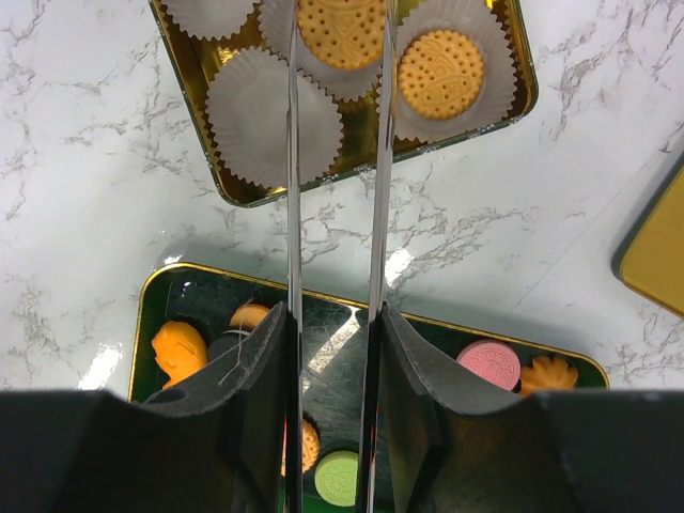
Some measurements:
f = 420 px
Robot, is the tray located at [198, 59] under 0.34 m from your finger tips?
Yes.

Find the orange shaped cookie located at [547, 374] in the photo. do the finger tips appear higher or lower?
Higher.

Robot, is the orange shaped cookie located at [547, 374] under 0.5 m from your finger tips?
Yes.

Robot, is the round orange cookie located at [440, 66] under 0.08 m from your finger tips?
No.

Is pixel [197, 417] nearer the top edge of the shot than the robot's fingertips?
No.

